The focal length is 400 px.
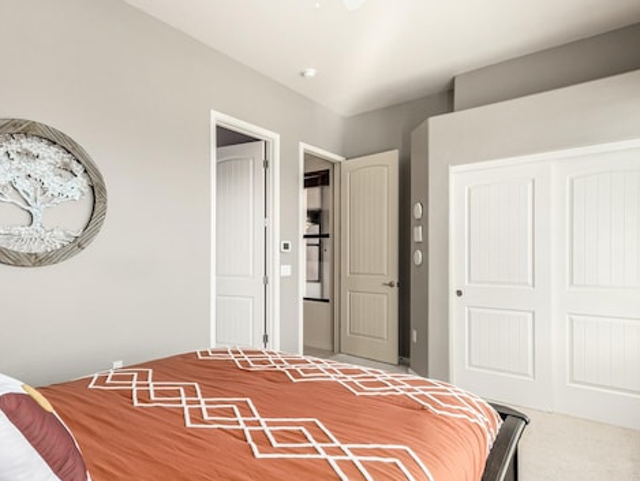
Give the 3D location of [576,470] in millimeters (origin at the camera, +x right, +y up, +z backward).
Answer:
(1415, -1279, -2264)

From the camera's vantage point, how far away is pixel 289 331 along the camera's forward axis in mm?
3930

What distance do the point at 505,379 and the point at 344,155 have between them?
9.56 ft

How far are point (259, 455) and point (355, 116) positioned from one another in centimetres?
439

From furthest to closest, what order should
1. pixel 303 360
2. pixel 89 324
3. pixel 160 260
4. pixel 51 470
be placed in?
pixel 160 260 > pixel 89 324 > pixel 303 360 > pixel 51 470

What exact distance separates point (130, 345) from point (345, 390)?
1706 mm

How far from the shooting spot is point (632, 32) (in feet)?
10.5

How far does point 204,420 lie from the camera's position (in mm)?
1208

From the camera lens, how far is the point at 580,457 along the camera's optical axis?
7.97ft

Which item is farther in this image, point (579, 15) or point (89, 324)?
point (579, 15)

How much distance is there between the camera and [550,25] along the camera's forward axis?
3126mm

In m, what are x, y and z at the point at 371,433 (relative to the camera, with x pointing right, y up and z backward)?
(0.15, -0.55, -1.13)

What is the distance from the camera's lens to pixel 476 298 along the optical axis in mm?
3512

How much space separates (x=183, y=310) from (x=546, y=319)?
279 centimetres

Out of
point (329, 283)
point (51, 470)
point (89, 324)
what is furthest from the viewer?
point (329, 283)

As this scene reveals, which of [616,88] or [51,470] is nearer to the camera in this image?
[51,470]

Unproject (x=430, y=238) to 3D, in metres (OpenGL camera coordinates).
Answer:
(1.00, 0.01, -3.76)

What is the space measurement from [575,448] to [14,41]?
400 centimetres

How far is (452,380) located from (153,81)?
3.39 metres

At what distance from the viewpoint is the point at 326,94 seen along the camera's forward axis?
4222mm

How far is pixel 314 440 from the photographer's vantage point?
109 cm

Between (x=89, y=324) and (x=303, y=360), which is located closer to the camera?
(x=303, y=360)

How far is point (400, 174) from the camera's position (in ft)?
14.7
